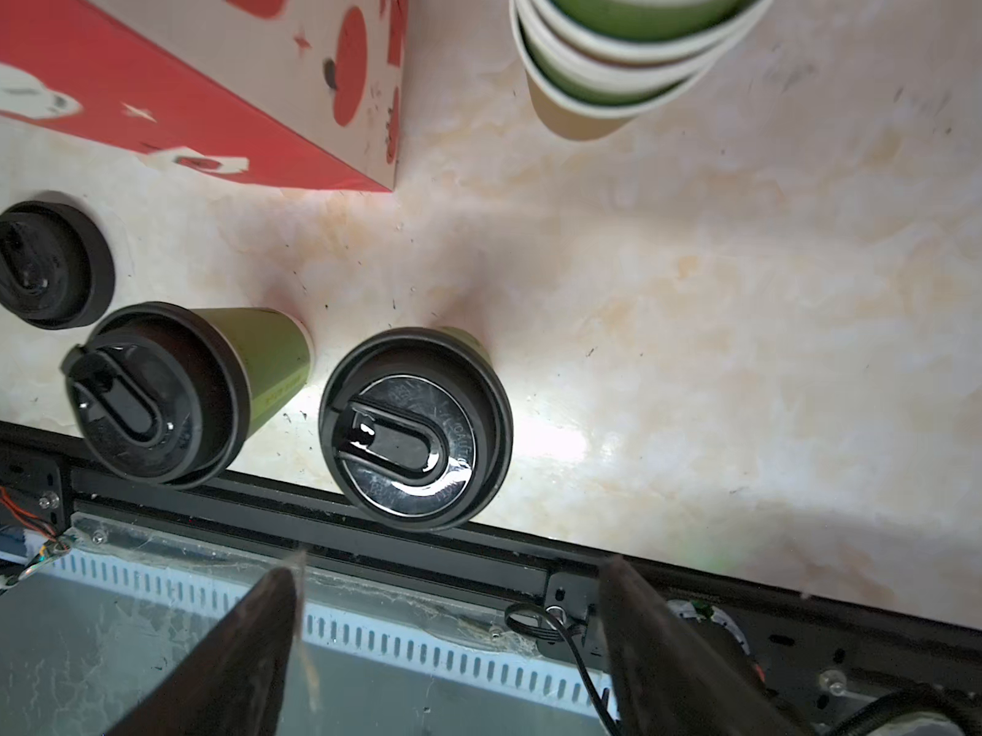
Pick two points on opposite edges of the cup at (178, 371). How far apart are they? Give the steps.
True span ≈ 8.3 cm
Opposite edges: (115, 311), (247, 437)
Span in pixels = √((247 - 115)² + (437 - 311)²) = 182 px
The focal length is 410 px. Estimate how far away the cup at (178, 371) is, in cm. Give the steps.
Distance = focal length · true span / span in pixels = 410 · 8.3 / 182 = 18.7 cm
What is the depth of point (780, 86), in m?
0.230
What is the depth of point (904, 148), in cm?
22.6
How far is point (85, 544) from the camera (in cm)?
36.8
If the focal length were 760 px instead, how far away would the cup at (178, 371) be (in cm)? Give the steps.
Distance = focal length · true span / span in pixels = 760 · 8.3 / 182 = 34.7 cm
